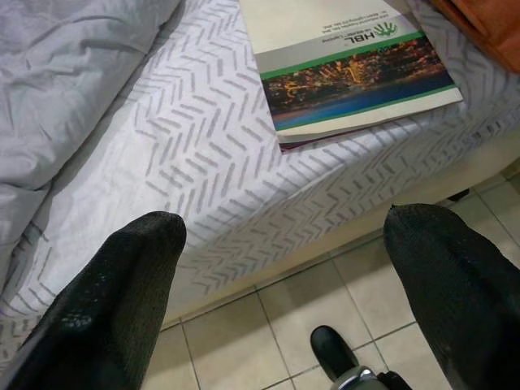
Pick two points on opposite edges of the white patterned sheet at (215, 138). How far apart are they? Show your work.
Real size ~ 36.3 cm
Endpoints: (159, 35), (281, 257)
Size in the image = sqrt((281 - 159)**2 + (257 - 35)**2) = 253 px
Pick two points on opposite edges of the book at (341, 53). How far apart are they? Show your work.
Real size ~ 19.6 cm
Endpoints: (260, 76), (422, 31)
Size in the image = sqrt((422 - 260)**2 + (76 - 31)**2) = 168 px
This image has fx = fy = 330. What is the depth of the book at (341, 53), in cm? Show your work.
Distance = focal length * real size / size in the image = 330 * 19.6 / 168 = 38.5 cm
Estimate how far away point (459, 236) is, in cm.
7.2
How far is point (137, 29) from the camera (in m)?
0.411
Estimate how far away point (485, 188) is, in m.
0.790
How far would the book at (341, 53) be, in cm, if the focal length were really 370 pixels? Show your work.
Distance = focal length * real size / size in the image = 370 * 19.6 / 168 = 43.2 cm
